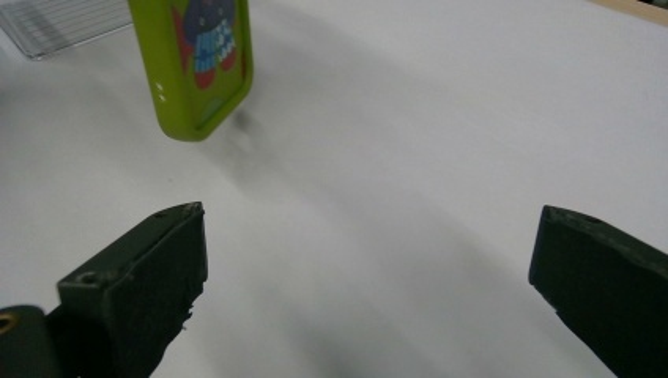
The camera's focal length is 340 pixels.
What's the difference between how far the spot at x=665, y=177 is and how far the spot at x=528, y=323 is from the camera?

4.6 cm.

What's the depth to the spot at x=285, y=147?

19.9 cm.

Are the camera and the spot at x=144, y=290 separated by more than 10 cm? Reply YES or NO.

NO.

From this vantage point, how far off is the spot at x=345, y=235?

16.5 cm.

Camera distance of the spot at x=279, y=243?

16.3 cm.

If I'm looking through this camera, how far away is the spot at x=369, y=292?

14.9 cm.

